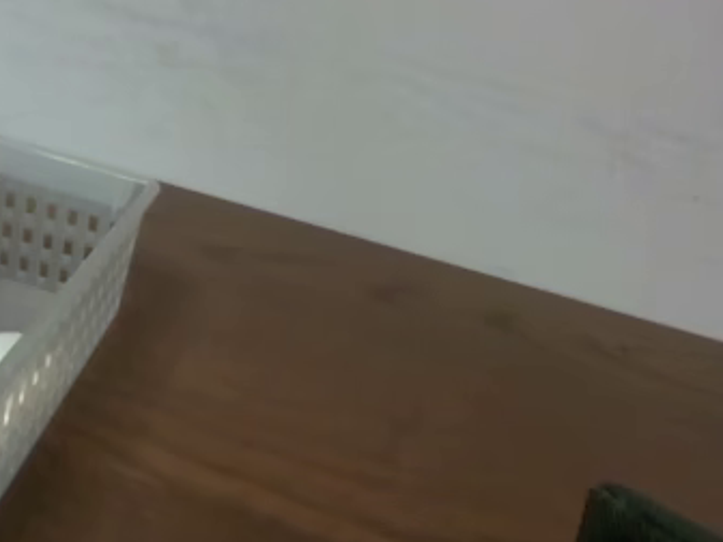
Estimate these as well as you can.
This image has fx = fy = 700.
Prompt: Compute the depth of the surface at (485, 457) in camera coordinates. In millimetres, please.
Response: 414 millimetres

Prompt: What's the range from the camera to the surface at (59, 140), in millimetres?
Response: 614 millimetres

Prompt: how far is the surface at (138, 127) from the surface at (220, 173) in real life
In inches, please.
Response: 3.3 inches

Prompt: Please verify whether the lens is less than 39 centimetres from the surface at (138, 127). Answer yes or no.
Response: no

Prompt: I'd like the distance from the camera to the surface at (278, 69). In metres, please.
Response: 0.568 metres

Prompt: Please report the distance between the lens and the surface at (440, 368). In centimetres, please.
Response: 48.5 centimetres

